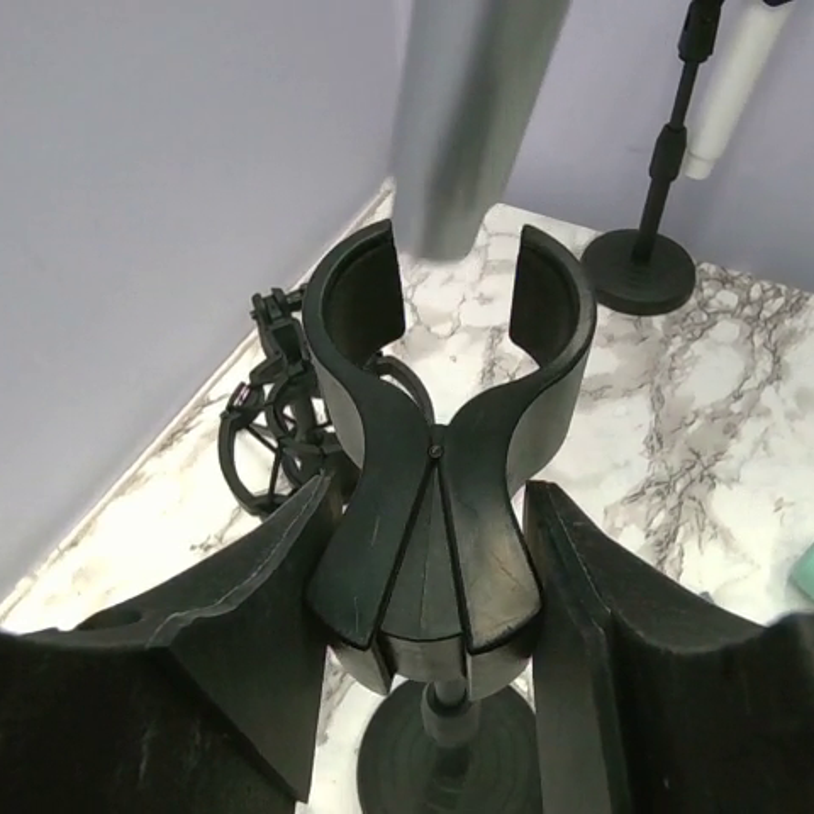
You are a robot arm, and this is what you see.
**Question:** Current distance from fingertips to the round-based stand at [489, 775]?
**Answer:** Roughly 0.282 meters.

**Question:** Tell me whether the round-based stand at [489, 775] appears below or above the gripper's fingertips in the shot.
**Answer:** Below.

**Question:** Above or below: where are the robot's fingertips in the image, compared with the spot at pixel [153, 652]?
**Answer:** Above.

